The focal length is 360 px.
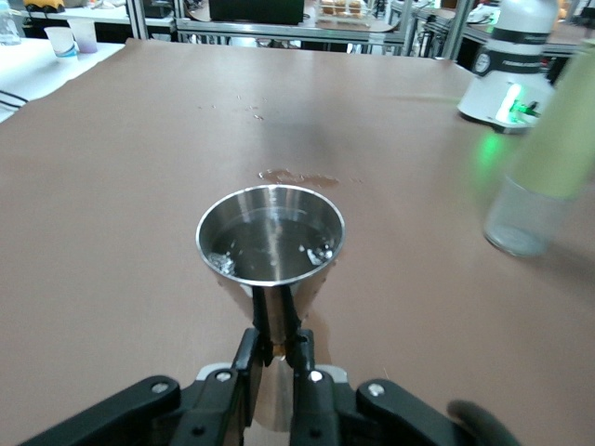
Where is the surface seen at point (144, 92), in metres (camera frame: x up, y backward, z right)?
(0.317, -0.843, -0.367)

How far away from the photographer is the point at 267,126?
71.9 cm

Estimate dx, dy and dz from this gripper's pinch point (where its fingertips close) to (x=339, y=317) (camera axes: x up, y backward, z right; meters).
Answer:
(-0.024, -0.181, 0.048)

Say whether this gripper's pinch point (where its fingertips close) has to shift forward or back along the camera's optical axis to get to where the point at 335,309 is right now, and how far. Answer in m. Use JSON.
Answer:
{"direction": "forward", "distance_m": 0.189}

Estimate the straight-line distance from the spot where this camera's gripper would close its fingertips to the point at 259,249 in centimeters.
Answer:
6.0

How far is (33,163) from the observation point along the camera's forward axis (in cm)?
53.9

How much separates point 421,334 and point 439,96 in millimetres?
836

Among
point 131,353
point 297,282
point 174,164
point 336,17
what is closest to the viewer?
point 297,282

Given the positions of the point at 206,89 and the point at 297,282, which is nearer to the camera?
the point at 297,282

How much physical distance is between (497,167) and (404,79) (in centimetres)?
58.7

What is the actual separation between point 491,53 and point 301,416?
0.886 m

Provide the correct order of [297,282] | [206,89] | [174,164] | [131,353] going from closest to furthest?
[297,282] < [131,353] < [174,164] < [206,89]

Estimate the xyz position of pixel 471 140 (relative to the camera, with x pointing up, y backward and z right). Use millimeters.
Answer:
(177, -736, 352)

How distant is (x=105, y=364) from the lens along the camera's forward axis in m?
0.289

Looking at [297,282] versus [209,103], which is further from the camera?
[209,103]

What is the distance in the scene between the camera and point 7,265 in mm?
370

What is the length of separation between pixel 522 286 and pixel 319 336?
0.242 metres

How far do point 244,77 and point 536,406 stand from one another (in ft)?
3.180

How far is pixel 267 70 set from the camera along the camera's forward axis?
3.551ft

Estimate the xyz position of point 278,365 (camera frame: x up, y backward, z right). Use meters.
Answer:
(-0.059, -0.153, -0.009)

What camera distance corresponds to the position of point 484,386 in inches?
11.68

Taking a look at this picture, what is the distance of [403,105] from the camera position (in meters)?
0.892

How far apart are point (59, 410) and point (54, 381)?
1.05 inches

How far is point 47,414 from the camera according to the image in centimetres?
25.6

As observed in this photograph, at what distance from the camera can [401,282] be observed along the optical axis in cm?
38.9

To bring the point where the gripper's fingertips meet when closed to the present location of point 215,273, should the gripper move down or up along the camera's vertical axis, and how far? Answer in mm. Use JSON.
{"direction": "up", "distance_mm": 48}

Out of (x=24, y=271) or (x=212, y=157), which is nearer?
(x=24, y=271)
